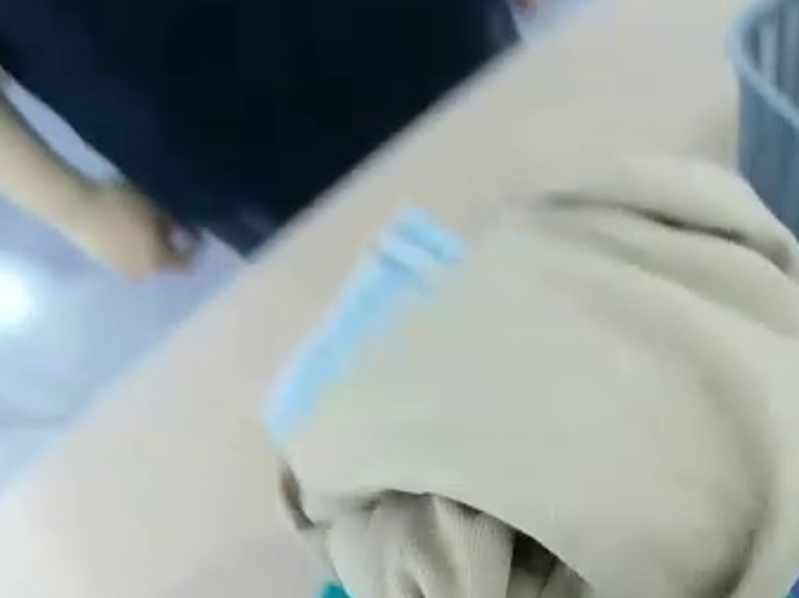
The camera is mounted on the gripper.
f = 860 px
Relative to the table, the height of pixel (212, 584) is 0 mm.
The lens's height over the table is 431 mm.
